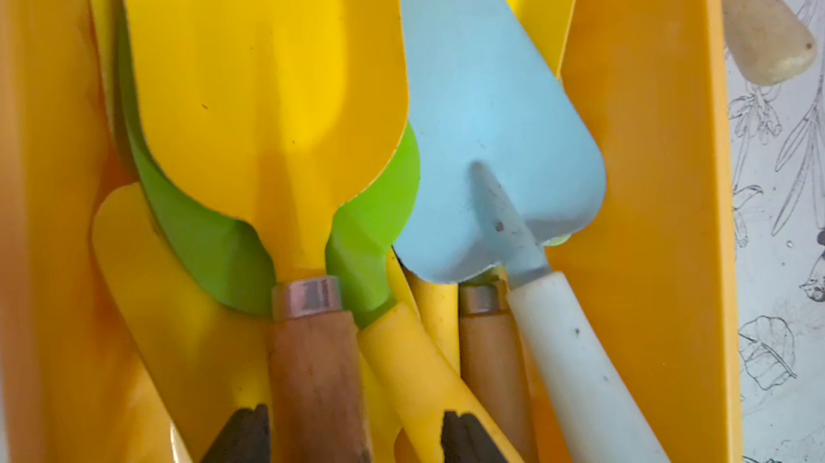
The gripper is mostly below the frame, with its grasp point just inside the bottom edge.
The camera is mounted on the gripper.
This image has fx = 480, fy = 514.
> I need to center on the yellow-bladed shovel at (260, 44). Shift left or right?
left
> I need the offset from my fingertips to the light blue shovel at (497, 119) along my own left/right, up/down and forward/back axes. Measure in centimeters. Digits only. Positive means right and up and forward.
+4.2, +3.4, +7.4
> From the jaws, how far left or right is the storage box at (30, 119) in centimeters? Digits only. Positive means right.
-5.5
> Lateral offset, tool tip to the green blade at (215, 236) in centimeters? Digits only. Use signs: + is right.
-3.5
> Robot, how far up or down in your own frame do you need to shift to line up with the storage box at (30, 119) in centimeters? Digits only. Count up as positive.
+5.8
